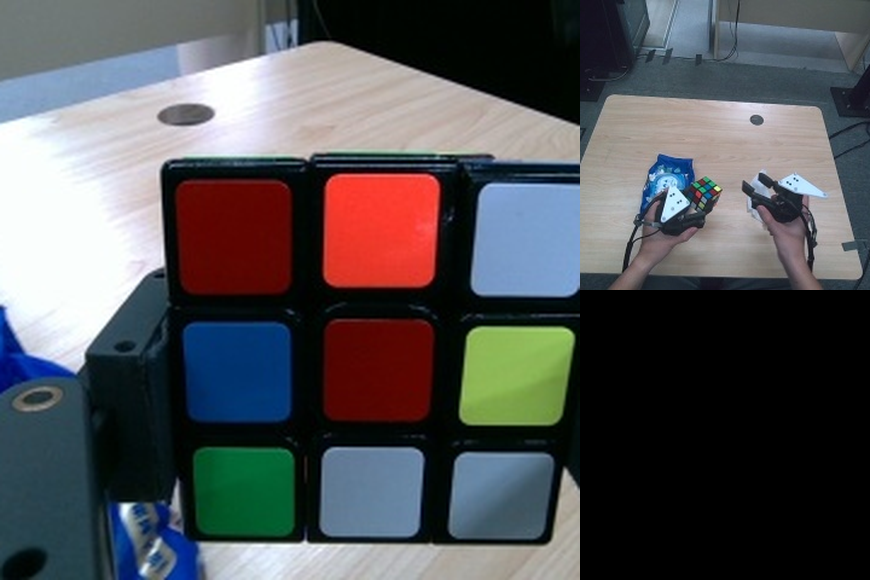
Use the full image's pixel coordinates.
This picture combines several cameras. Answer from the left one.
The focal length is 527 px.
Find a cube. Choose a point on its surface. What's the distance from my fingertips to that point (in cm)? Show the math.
Where the fingertips would meet: at (348, 299), depth ≈ 11.2 cm
Cube: at (382, 363), depth ≈ 7.6 cm
Forward = object depth − fingertip depth = 7.6 − 11.2 = -3.6 cm
Right of the fingertips ≈ 0.2 cm
Down from the fingertips ≈ 0.9 cm
Distance = √(forward² + right² + down²) = √((-3.6)² + 0.2² + 0.9²) = 3.7 cm
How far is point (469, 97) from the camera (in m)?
0.496
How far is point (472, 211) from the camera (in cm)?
7.1
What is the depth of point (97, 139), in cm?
42.1
